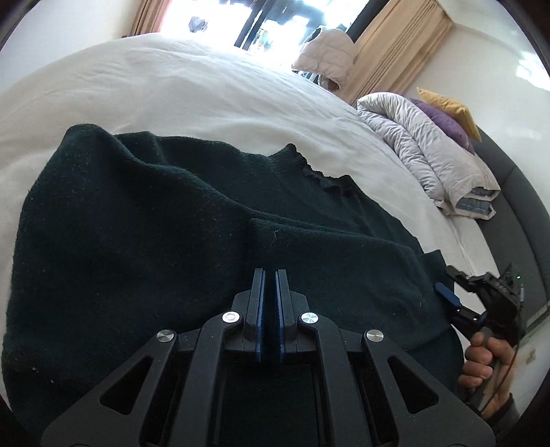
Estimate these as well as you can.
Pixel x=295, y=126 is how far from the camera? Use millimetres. about 379 millimetres
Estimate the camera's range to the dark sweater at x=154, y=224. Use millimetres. about 118 millimetres
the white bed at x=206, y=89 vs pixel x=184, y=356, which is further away the white bed at x=206, y=89
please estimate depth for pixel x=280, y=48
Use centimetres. about 214.4 centimetres
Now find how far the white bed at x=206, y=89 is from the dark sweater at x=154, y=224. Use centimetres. about 30.5 centimetres
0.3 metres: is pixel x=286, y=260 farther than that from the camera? no
